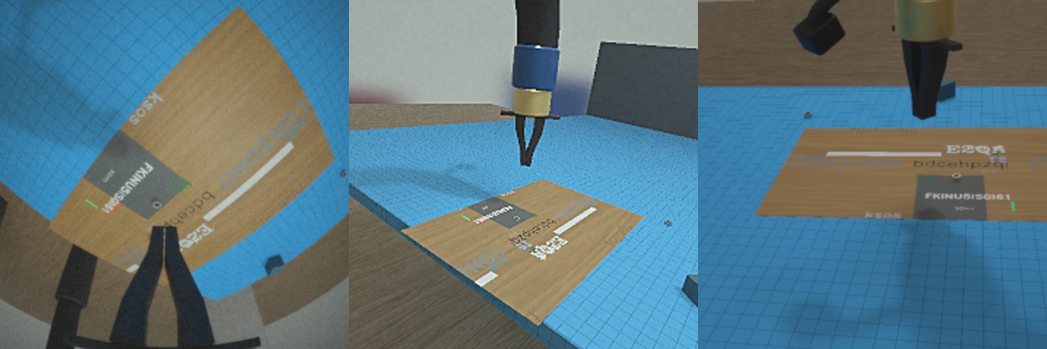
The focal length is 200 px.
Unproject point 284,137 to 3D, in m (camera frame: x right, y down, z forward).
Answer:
(0.134, -0.043, 0.212)

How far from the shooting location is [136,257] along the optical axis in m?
0.308

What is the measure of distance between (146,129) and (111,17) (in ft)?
0.397

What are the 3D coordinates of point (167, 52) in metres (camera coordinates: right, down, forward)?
(-0.006, -0.112, 0.159)

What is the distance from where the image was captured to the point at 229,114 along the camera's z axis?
0.638 ft

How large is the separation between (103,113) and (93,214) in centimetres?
14.1

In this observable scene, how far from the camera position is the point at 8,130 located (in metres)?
0.180

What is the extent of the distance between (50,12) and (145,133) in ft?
0.558

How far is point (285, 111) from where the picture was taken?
19.4cm

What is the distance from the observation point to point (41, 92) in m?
0.164

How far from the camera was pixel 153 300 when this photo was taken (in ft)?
5.523

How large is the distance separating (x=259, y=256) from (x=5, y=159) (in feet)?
1.496

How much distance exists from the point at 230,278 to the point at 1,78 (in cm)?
51.4

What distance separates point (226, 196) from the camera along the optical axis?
25.0 cm

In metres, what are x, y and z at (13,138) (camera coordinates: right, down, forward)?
(-0.201, -0.042, 0.187)

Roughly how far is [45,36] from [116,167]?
0.549ft

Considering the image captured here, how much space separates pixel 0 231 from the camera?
113.2cm

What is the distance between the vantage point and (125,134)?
0.650 feet
